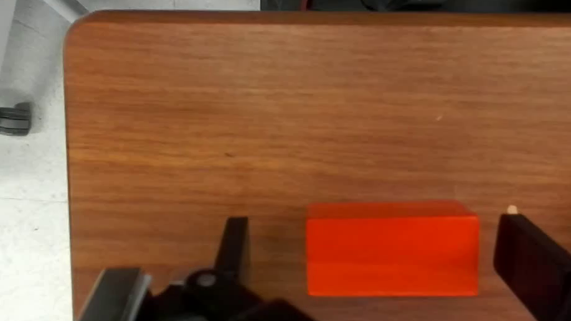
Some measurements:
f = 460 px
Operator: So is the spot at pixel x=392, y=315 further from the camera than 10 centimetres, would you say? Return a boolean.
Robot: true
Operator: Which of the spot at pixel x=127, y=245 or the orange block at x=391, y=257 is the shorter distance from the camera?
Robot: the orange block at x=391, y=257
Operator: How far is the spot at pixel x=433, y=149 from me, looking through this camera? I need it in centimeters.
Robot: 17.9 centimetres
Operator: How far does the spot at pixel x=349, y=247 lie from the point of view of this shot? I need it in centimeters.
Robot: 15.6 centimetres
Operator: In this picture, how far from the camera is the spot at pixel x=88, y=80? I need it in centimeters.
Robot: 19.1 centimetres
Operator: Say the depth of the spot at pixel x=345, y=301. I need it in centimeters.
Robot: 18.7 centimetres
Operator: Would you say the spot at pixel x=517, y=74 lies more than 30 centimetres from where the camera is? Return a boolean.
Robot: false
